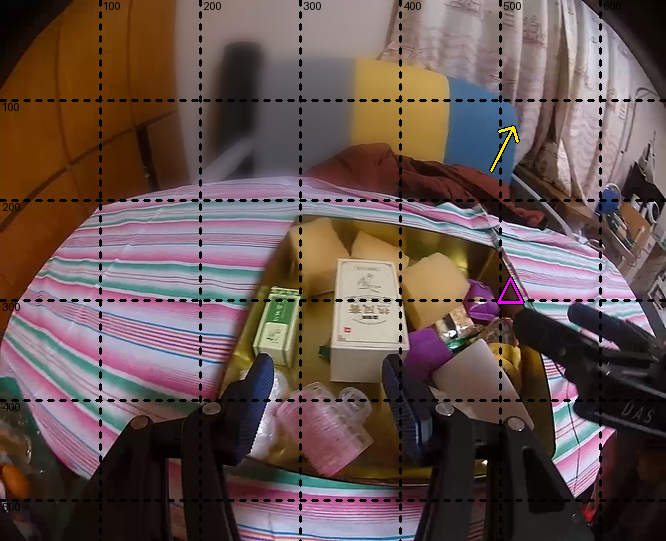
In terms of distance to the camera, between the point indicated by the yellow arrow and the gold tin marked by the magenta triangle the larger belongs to the point indicated by the yellow arrow.
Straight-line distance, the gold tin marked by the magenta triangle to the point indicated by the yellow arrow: 1.056 meters.
